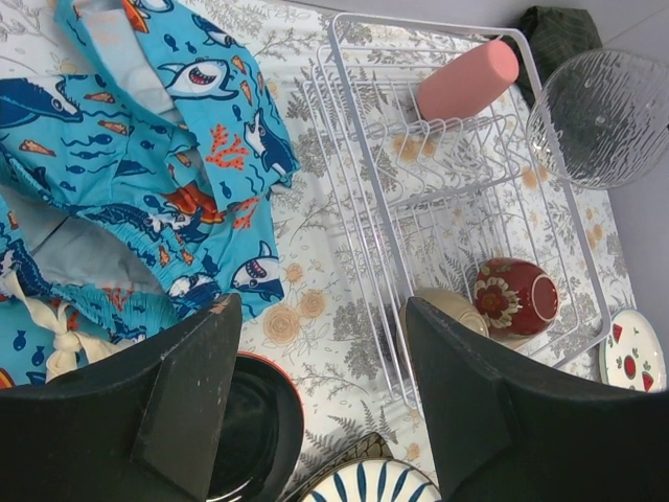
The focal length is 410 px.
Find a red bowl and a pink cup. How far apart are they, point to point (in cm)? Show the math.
Red bowl: at (516, 298), depth ≈ 49.5 cm
Pink cup: at (473, 81), depth ≈ 47.1 cm
Gap across the image ≈ 26.1 cm
Depth gap = 49.5 - 47.1 = 2.4 cm
Distance = √(gap across the image² + depth gap²) = √(26.1² + 2.4²) = 26.2 cm
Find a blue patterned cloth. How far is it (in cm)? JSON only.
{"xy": [170, 172], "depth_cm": 34.0}
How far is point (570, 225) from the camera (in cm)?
70.9
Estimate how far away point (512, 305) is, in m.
0.50
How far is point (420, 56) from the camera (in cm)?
58.9
